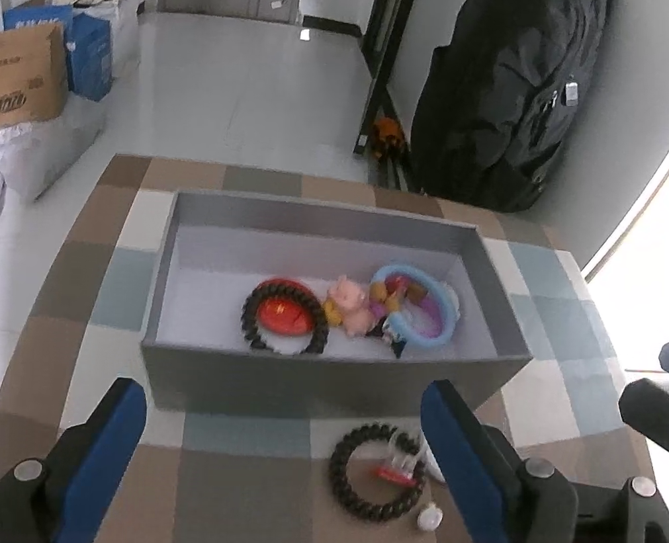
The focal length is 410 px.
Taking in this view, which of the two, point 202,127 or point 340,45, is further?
point 340,45

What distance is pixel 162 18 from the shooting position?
6.150 ft

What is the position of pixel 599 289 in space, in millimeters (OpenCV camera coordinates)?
(385, 23, 497)

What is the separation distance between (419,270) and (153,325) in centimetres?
16.6

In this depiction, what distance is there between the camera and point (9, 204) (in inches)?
29.32

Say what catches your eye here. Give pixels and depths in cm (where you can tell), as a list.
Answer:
- grey box [335,373]: 16.5 cm
- black beaded bracelet [372,482]

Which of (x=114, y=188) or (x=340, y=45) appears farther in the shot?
(x=340, y=45)

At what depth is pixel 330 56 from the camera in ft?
6.032

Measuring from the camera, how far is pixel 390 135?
1.171 m

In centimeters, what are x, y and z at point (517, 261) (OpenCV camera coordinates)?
(16.5, -1.0, 34.2)

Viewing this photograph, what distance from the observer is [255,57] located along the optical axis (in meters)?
1.625

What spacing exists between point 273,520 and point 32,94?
3.469ft

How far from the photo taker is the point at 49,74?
0.717m

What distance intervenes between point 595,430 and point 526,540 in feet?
0.834

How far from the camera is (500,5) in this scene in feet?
1.416

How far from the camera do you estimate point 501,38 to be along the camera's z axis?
16.86 inches

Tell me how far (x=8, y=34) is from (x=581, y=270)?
132.6cm

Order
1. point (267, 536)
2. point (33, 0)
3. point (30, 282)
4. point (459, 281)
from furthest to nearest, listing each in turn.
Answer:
point (33, 0)
point (30, 282)
point (459, 281)
point (267, 536)
